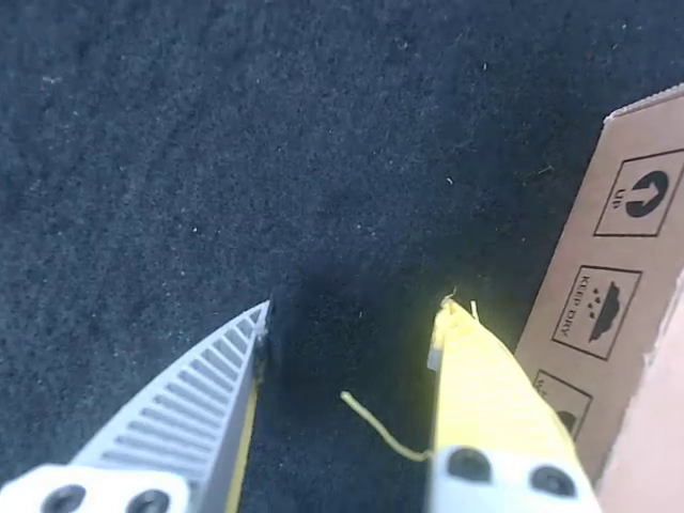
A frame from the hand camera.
Pixel x=357, y=481 and pixel x=115, y=49: distance (centimeters)?

approx 14.0 centimetres

Give me the depth of pixel x=115, y=49. [centimeters]

The depth is 13.0 centimetres.

Pixel x=245, y=247 to pixel x=63, y=196, how far (centimeters)?

Somewhere around 4.9 centimetres.

Where along the depth axis is pixel x=219, y=246, counting from the camera (centimeters)?

Estimated at 13.6 centimetres.

Compute the depth of pixel x=63, y=196 in camera coordinates. [centimeters]

I'd estimate 13.0 centimetres.

does the camera sit more than 20 centimetres from pixel x=41, y=207

No

Along the viewing direction, how far away is pixel x=357, y=481 (centimeters)?

I'd estimate 14.6 centimetres.

